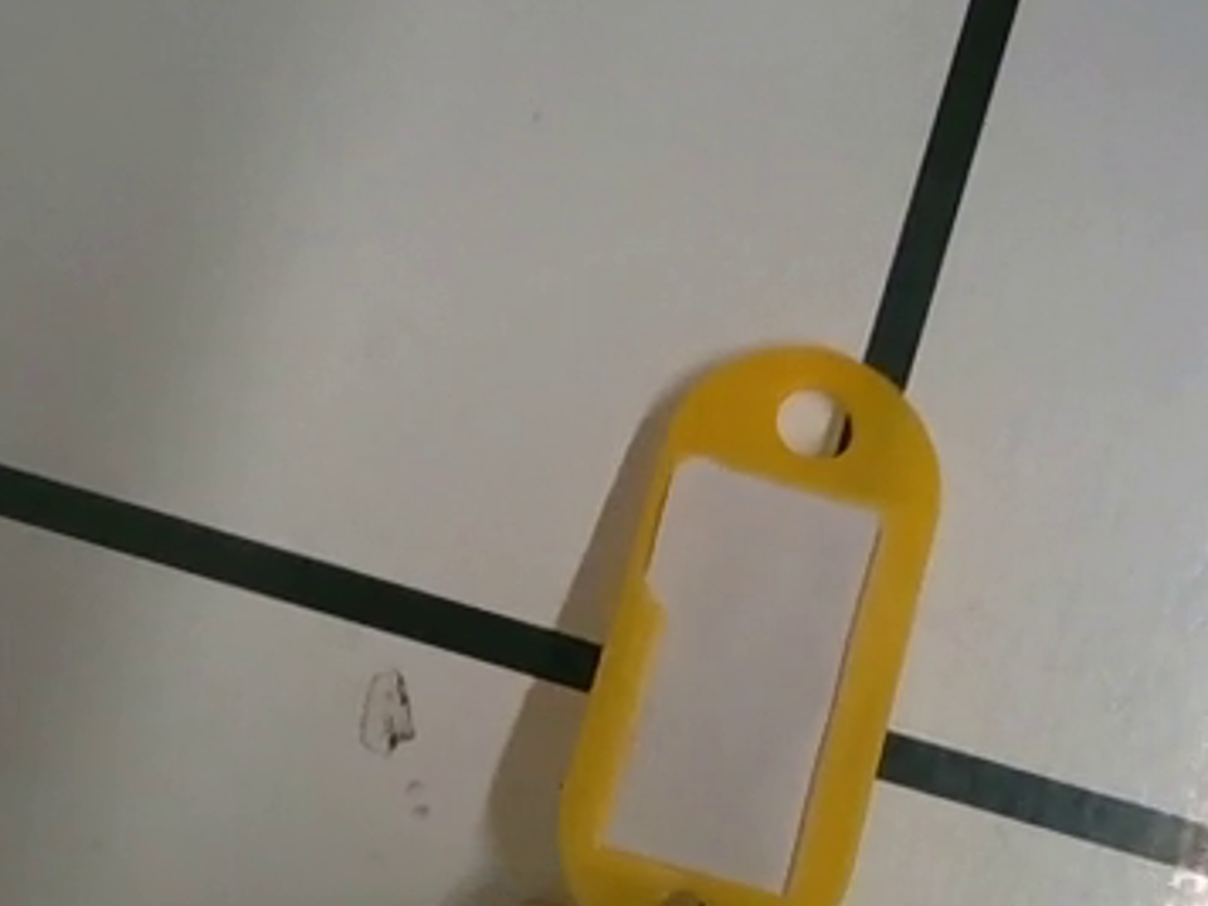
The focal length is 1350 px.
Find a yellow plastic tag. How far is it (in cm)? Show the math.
Location: (724, 765)
Edges: (691, 895), (827, 352)
Size in the image = √((827 − 691)² + (895 − 352)²) = 560 px
Actual size ≈ 4.3 cm
Distance from the camera = focal length × actual size / size in the image = 1350 × 4.3 / 560 = 10.4 cm
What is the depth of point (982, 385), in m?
0.11
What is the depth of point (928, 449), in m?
0.11
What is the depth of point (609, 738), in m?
0.10
